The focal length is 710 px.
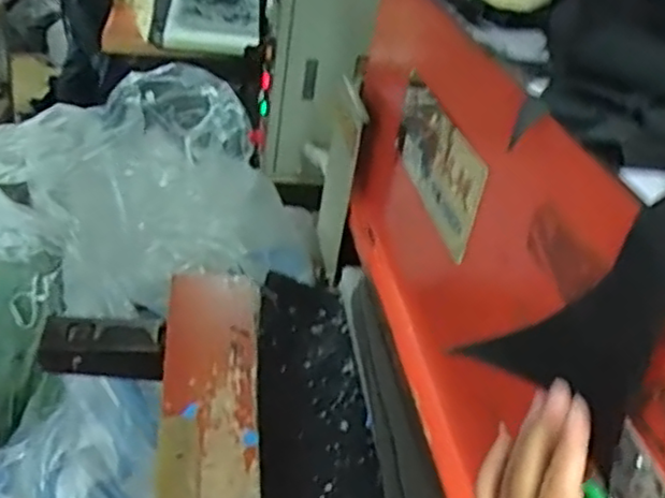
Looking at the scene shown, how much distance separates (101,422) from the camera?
41.36 inches

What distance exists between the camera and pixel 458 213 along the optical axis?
2.289ft

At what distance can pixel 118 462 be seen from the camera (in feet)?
3.39

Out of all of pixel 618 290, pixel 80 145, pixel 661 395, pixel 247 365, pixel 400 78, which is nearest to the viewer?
pixel 661 395

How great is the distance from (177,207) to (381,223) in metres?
0.32

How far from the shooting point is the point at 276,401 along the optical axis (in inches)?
32.18

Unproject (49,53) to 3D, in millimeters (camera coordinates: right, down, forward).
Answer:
(-1070, -742, 2659)

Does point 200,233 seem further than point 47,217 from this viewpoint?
No

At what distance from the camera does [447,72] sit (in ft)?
4.20

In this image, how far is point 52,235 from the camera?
1.44 m

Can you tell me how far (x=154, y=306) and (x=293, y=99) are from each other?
0.57 metres

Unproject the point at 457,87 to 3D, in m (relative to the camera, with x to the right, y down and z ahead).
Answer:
(0.228, -0.297, 1.306)

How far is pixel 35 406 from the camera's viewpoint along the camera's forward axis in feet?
4.85

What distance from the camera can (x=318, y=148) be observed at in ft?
4.59

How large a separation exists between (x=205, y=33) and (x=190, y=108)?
0.17 metres

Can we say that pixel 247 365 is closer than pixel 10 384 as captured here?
Yes

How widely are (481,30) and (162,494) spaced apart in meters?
0.55

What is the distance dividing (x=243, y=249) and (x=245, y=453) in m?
0.39

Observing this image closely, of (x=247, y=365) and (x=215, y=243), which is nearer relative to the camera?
(x=247, y=365)

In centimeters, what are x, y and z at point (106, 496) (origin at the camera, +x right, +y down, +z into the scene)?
(-34.4, 37.7, 107.3)

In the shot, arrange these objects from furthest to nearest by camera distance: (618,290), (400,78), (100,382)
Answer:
1. (400,78)
2. (100,382)
3. (618,290)

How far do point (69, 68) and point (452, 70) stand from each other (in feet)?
4.29

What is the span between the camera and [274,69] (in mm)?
1416
